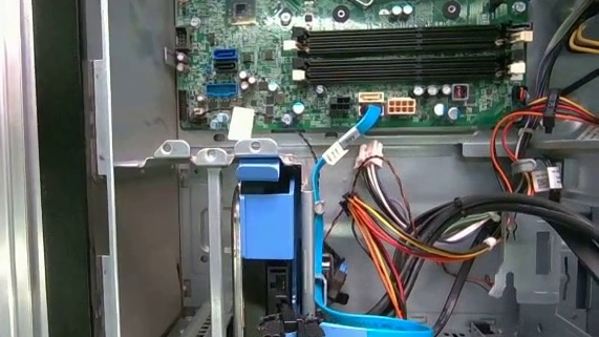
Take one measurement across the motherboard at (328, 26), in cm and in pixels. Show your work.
Actual size ≈ 24.2 cm
Opposite edges: (176, 26), (530, 26)
Apparent size = 530 − 176 = 354 px
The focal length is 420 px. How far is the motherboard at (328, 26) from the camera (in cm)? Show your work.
Distance = focal length × actual size / apparent size = 420 × 24.2 / 354 = 28.7 cm
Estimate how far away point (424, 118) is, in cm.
29.4
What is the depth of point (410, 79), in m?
0.29
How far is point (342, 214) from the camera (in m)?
0.32
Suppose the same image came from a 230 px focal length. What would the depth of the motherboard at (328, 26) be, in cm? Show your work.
Distance = focal length × actual size / apparent size = 230 × 24.2 / 354 = 15.7 cm
